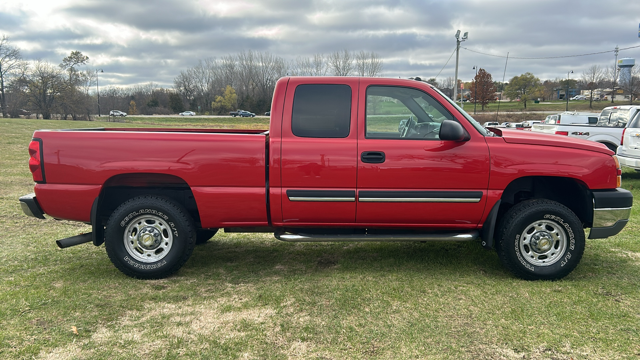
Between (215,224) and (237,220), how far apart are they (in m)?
0.22

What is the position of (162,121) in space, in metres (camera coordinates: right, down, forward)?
(-19.68, -7.26, 51.97)

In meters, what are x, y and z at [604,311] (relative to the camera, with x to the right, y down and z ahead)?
(2.31, 1.07, 3.38)

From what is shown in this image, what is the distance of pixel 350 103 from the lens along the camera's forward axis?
4.06 m

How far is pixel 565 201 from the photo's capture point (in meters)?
4.42

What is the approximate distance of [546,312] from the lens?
3.38 metres

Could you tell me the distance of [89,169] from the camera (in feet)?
12.8

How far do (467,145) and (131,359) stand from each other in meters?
3.26

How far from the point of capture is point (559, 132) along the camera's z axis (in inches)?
493

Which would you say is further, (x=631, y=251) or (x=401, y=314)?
(x=631, y=251)

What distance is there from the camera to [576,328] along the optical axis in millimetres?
3115

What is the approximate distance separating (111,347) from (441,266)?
3220mm

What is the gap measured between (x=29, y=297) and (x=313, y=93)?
3.13m

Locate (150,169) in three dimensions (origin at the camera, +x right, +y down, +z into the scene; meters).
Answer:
(-1.59, -0.10, 3.90)

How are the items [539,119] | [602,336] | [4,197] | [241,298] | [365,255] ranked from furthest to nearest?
1. [539,119]
2. [4,197]
3. [365,255]
4. [241,298]
5. [602,336]

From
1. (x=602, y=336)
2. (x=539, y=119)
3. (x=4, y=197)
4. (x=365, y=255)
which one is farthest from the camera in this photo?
(x=539, y=119)

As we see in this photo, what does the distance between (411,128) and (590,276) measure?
2.32 m

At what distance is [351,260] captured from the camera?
471cm

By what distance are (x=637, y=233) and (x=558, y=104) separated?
81381 millimetres

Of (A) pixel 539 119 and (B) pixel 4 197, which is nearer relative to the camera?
(B) pixel 4 197

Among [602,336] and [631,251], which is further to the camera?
[631,251]

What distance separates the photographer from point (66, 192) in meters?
3.94

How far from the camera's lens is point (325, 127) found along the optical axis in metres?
4.02
